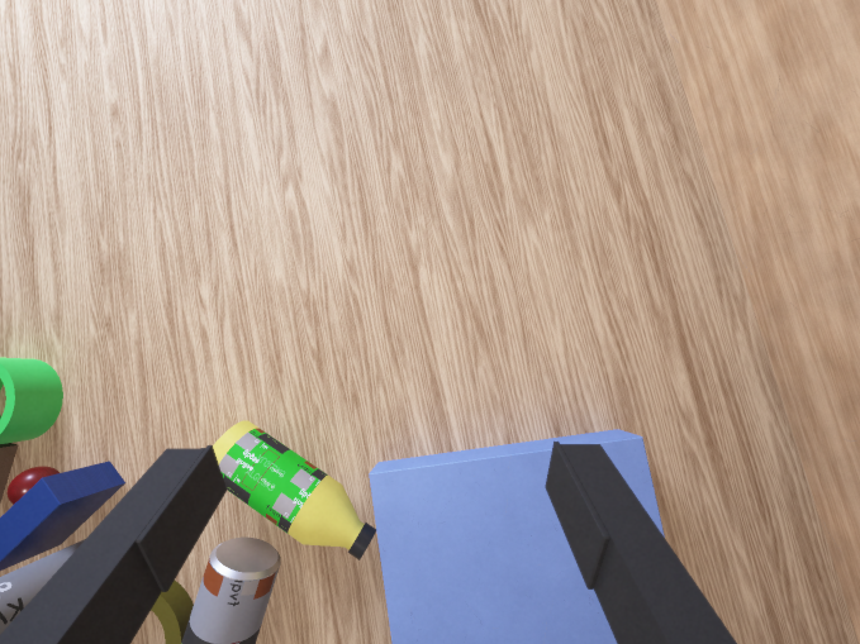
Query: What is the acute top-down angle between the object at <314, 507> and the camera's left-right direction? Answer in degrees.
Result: 31°
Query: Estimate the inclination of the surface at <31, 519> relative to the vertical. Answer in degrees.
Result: 89°
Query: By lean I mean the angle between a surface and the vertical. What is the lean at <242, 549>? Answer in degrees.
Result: 0°
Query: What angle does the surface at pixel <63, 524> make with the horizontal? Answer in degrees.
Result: 90°
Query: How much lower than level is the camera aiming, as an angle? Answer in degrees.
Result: 81°
